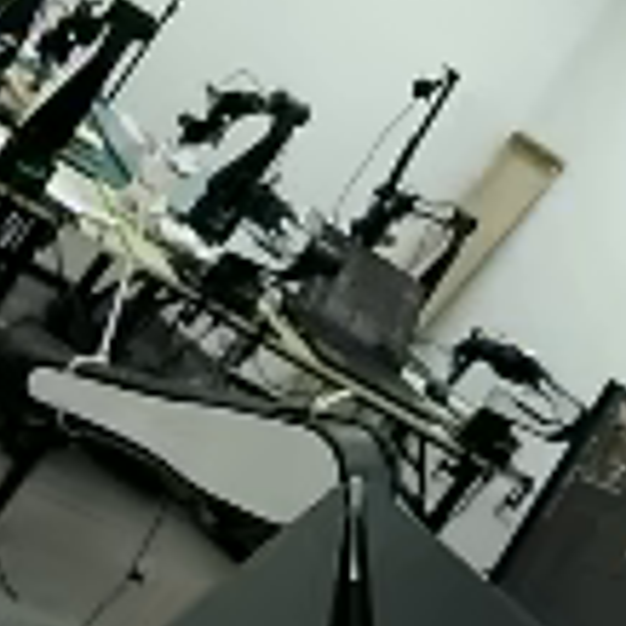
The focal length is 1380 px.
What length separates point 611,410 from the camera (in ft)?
5.155

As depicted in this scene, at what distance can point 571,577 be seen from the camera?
1665mm

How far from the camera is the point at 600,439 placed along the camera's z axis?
62.02 inches

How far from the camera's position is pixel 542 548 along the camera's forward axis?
62.83 inches
